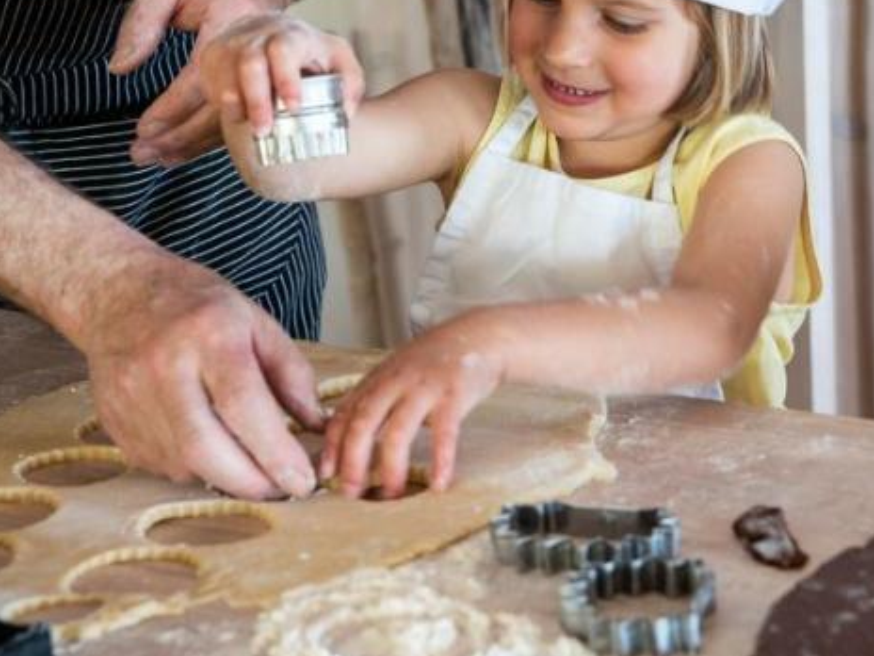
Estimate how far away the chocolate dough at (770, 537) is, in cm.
125.2
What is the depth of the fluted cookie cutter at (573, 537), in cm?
126.5
